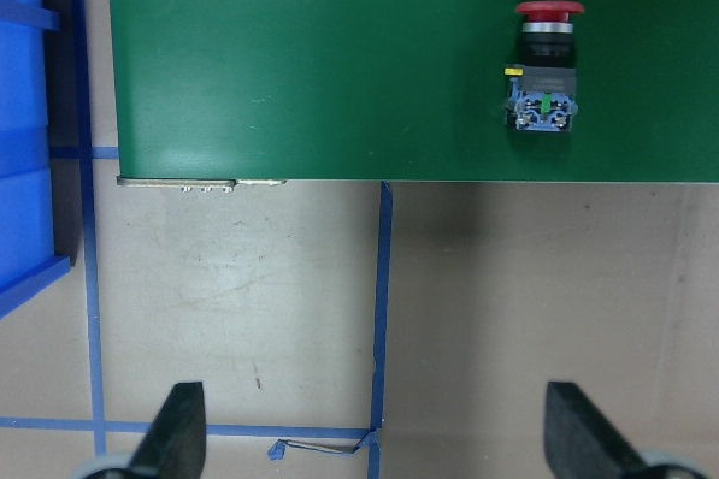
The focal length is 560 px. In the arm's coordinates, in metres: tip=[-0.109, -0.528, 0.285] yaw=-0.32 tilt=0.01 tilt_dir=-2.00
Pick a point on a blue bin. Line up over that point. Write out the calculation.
Blue bin: pixel (3, 261)
Where the gripper would land: (355, 217)
Offset right in the picture ~ -0.242 m
Offset up in the picture ~ -0.011 m
Picture right, in the arm's axes = (cos(yaw), sin(yaw)) = (cos(-0.32), sin(-0.32)) = (0.949, -0.315)
Picture up, in the arm's axes = (-sin(yaw), cos(yaw)) = (0.315, 0.949)
Move = offset right * picture right + offset up * picture up = -0.242 * (0.949, -0.315) + (-0.011) * (0.315, 0.949) = (-0.233, 0.066) m
Goal = tip + move = (-0.109, -0.528) + (-0.233, 0.066) = (-0.342, -0.462) m
Length of the move = sqrt((-0.233)**2 + 0.066**2) = 0.242 m
Lined up already (within 0.02 m)? 0.242 >= 0.02, so no
